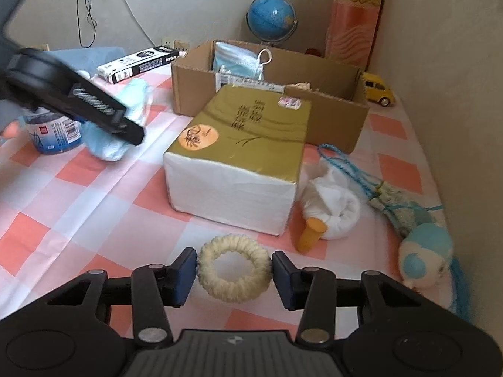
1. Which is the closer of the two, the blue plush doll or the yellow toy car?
Going with the blue plush doll.
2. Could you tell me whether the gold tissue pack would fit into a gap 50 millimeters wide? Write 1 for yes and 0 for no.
0
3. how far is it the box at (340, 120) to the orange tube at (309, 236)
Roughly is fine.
Roughly 145 millimeters in a straight line.
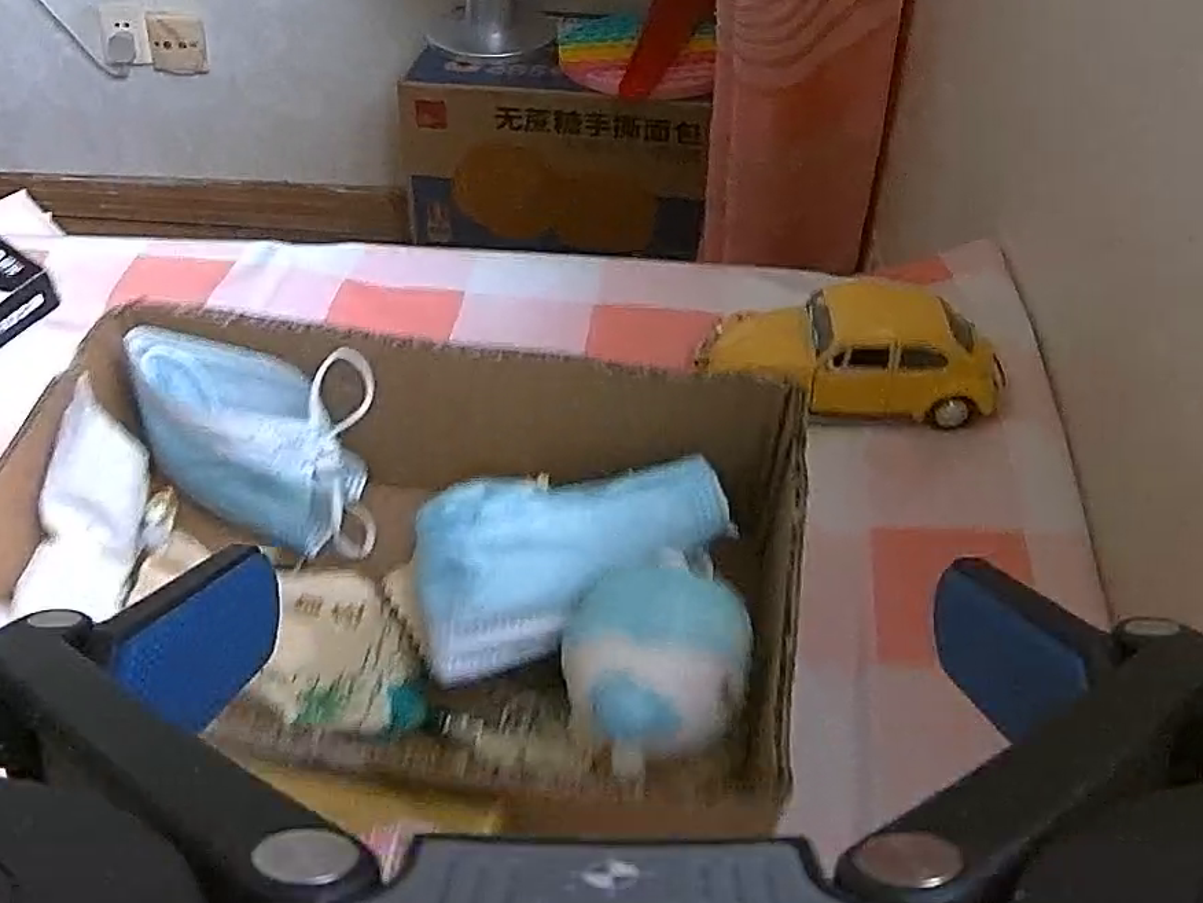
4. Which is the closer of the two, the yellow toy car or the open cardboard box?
Going with the open cardboard box.
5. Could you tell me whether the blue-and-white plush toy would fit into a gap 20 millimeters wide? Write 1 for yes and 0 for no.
0
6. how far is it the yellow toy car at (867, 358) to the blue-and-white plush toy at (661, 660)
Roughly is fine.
Roughly 173 millimeters in a straight line.
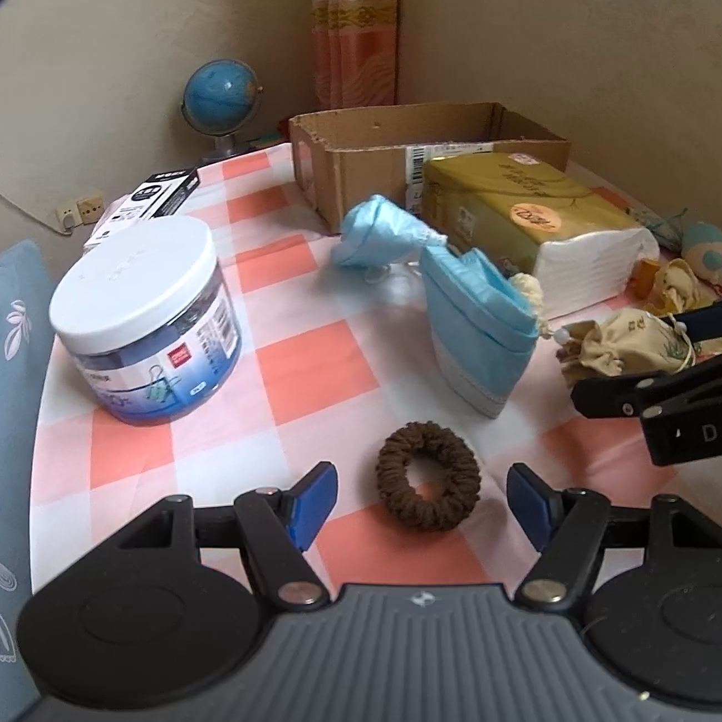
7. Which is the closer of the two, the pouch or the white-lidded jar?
Going with the white-lidded jar.
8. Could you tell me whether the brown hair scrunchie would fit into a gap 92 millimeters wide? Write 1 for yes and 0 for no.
1
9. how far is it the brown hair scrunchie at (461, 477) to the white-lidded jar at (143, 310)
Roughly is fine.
Roughly 149 millimeters in a straight line.
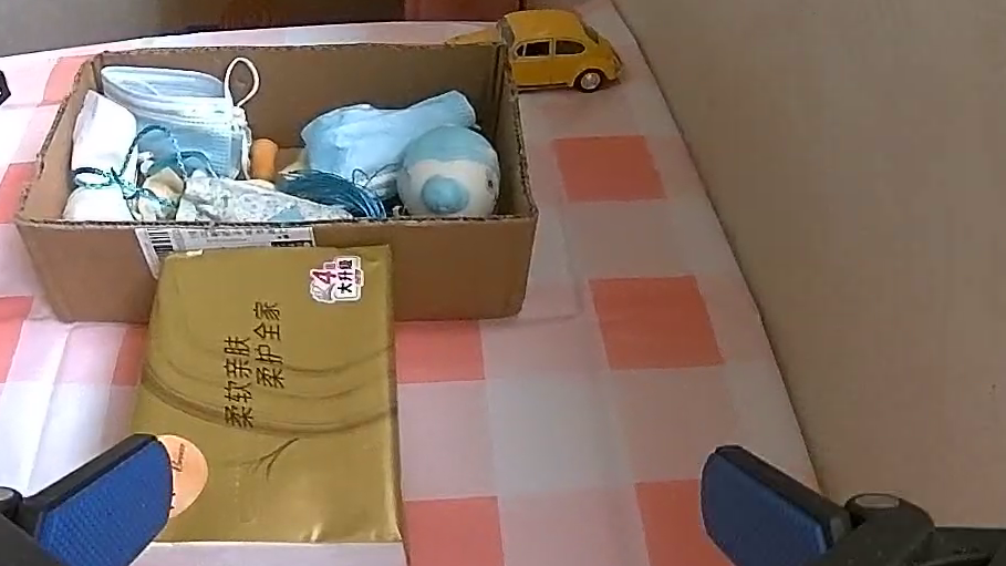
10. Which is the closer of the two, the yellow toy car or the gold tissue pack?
Going with the gold tissue pack.
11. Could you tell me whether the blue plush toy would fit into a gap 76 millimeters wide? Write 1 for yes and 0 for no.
1
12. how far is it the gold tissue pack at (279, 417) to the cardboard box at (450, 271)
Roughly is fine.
Roughly 112 millimeters in a straight line.
